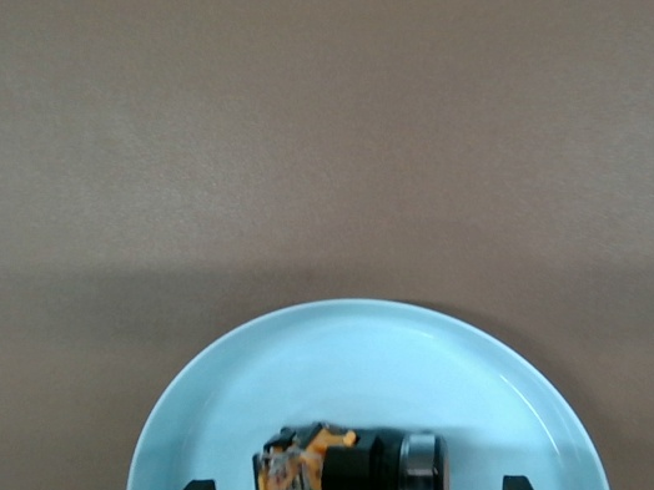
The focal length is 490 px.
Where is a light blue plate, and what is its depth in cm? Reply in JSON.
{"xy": [352, 362], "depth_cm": 19.0}
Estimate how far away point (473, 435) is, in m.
0.189
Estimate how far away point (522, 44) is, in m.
0.172
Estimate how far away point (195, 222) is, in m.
0.192
